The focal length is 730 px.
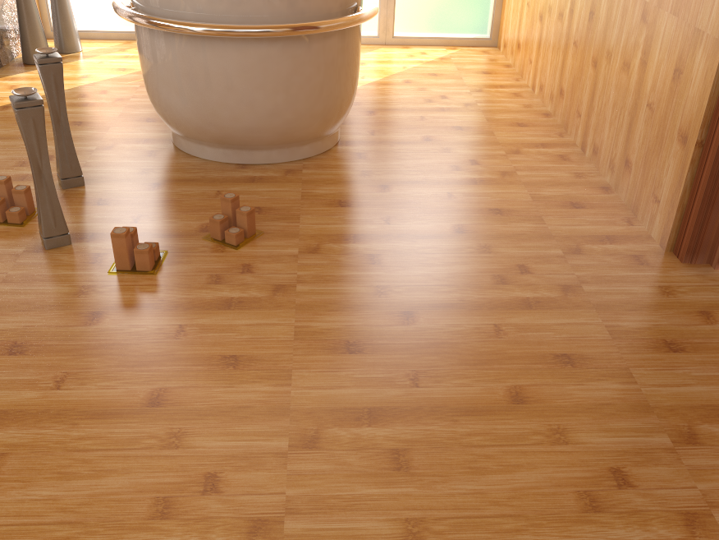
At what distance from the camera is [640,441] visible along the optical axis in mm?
1586

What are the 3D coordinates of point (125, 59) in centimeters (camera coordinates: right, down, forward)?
(-130, -117, 404)

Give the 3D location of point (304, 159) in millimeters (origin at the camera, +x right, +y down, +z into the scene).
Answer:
(-217, -436, 2889)

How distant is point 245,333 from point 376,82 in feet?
7.47

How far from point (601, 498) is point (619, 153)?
159 centimetres

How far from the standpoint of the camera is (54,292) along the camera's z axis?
6.63 feet

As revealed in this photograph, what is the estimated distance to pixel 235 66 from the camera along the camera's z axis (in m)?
2.49

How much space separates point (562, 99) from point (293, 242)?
5.45ft

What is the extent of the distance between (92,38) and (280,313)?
3.19 m

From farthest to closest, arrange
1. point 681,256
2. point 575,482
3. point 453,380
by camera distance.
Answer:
point 681,256, point 453,380, point 575,482

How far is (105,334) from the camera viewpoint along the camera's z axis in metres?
1.86

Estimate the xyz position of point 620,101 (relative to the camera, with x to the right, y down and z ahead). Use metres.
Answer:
(0.96, -0.62, 2.68)

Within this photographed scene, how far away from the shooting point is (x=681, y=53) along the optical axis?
223cm

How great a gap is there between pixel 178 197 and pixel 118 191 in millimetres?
222

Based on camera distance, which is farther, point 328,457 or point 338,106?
point 338,106

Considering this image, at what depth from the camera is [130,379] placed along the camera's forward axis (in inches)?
67.4

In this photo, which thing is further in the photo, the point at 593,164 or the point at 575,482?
the point at 593,164

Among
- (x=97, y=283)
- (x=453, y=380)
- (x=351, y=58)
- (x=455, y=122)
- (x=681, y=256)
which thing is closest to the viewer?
(x=453, y=380)

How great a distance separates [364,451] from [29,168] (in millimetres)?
1901

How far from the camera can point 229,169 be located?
2784 millimetres

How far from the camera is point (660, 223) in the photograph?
2358mm

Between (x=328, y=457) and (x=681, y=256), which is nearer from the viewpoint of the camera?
(x=328, y=457)

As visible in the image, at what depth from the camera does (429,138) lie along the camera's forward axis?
313 cm
